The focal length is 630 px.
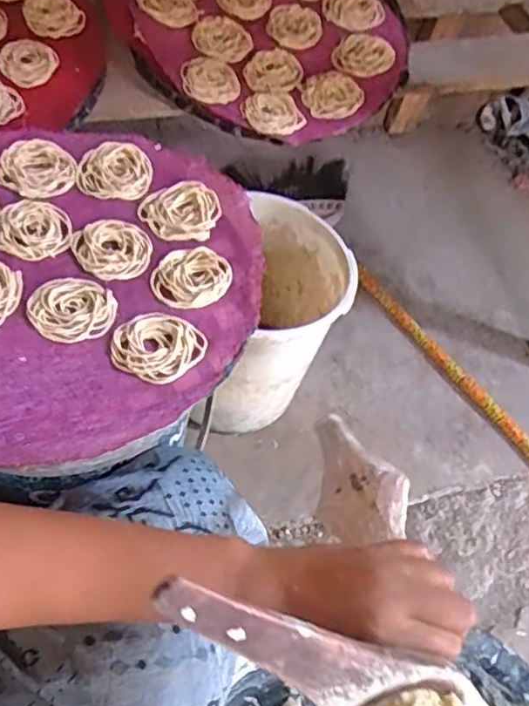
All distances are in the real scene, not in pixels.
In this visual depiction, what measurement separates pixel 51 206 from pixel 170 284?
13.9 centimetres

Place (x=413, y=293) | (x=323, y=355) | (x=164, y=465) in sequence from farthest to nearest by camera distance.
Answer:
(x=413, y=293) > (x=323, y=355) > (x=164, y=465)

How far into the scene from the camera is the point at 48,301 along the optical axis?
520 millimetres

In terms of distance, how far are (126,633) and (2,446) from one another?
163 millimetres

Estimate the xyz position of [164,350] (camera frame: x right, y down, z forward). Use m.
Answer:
(-0.082, 0.002, 0.501)

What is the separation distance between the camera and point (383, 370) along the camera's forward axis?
104.4 centimetres

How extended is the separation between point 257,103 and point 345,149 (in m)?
0.632

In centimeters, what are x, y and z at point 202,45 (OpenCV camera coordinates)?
(-8.2, -36.3, 83.0)

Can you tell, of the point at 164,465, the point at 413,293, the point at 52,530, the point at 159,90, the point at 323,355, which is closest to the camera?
the point at 52,530

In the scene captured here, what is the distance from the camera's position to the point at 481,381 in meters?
1.070

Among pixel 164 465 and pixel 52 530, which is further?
pixel 164 465

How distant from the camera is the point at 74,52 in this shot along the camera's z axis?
31.92 inches

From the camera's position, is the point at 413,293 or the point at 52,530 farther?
the point at 413,293

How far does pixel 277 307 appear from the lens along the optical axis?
37.87 inches

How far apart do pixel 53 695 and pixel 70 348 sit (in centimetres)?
26.3

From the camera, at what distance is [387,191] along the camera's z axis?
1383 millimetres

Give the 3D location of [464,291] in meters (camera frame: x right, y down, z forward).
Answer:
(0.351, -0.097, 1.207)

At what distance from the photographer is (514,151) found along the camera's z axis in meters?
1.489

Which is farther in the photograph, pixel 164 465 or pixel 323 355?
pixel 323 355

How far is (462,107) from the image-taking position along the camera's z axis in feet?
4.996

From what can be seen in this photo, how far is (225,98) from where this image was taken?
0.807 m

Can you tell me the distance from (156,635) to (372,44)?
2.530ft

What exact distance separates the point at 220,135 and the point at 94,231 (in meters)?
0.788
